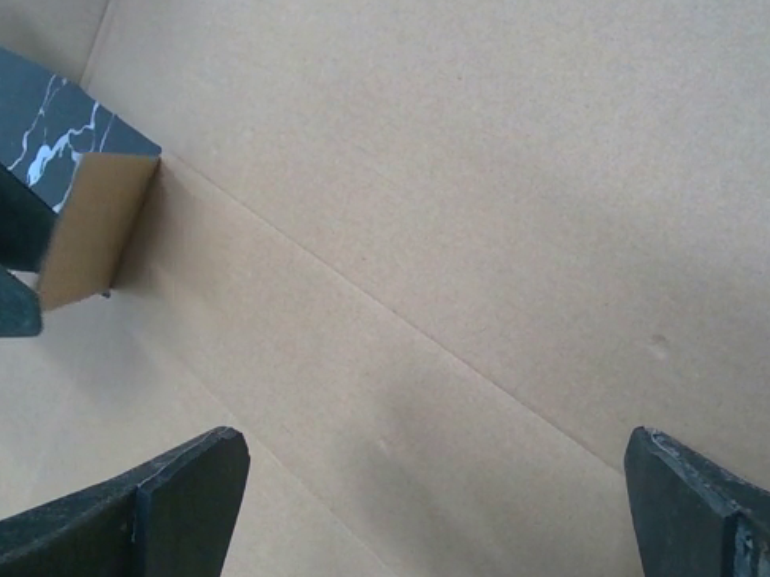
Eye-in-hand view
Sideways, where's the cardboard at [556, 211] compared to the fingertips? Right by 1.2 in.
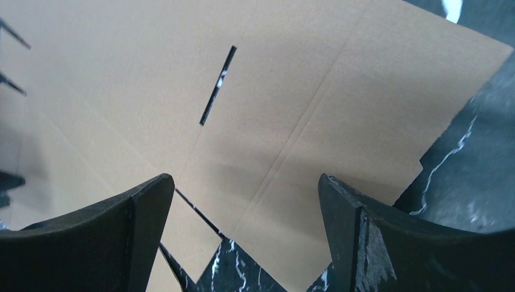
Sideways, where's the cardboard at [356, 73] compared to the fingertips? Right by 2.4 in.
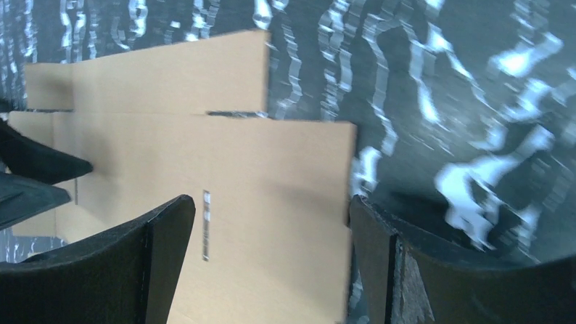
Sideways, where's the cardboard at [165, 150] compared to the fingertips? Left by 4.0 in.
